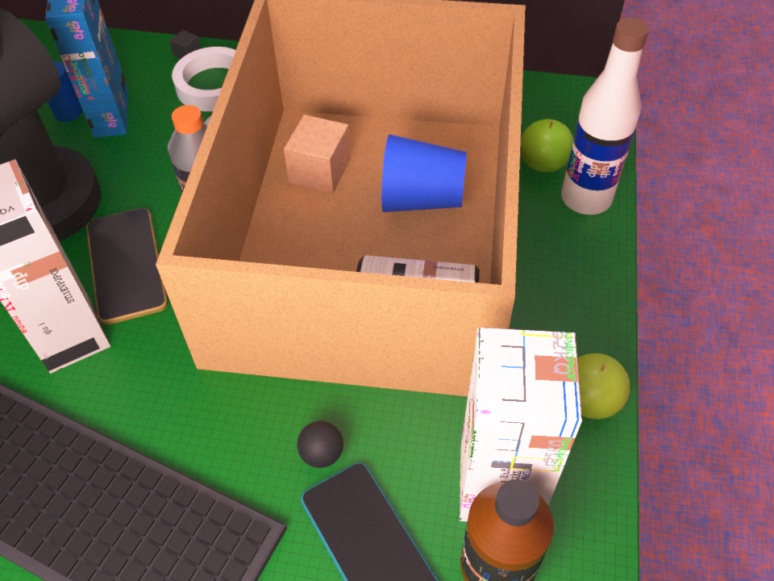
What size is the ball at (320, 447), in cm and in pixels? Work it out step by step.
Actual size: about 4.1 cm
Edges: (320, 420), (320, 467)
Size in the image = 467 - 420 = 47 px
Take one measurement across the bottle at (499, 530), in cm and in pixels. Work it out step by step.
Actual size: about 6.5 cm
Edges: (465, 530), (553, 530)
Size in the image = 553 - 465 = 88 px
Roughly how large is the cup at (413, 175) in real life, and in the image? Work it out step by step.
Actual size: about 8.7 cm
Edges: (383, 172), (463, 180)
Size in the image = sqrt((463 - 383)^2 + (180 - 172)^2) = 80 px
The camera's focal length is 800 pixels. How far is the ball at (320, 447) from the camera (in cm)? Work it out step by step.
Distance from the camera = focal length * actual size / size in the image = 800 * 4.1 / 47 = 69.8 cm
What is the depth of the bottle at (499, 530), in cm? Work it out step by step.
Distance from the camera = focal length * actual size / size in the image = 800 * 6.5 / 88 = 59.1 cm
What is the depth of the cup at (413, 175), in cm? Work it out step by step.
Distance from the camera = focal length * actual size / size in the image = 800 * 8.7 / 80 = 87.0 cm
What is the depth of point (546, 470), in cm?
61.5
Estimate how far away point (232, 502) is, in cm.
71.2
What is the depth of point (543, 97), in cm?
104.9
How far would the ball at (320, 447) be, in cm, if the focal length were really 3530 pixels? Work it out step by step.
Distance from the camera = focal length * actual size / size in the image = 3530 * 4.1 / 47 = 307.9 cm
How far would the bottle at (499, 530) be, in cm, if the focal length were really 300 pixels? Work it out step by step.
Distance from the camera = focal length * actual size / size in the image = 300 * 6.5 / 88 = 22.2 cm
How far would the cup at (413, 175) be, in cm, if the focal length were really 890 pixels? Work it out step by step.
Distance from the camera = focal length * actual size / size in the image = 890 * 8.7 / 80 = 96.8 cm
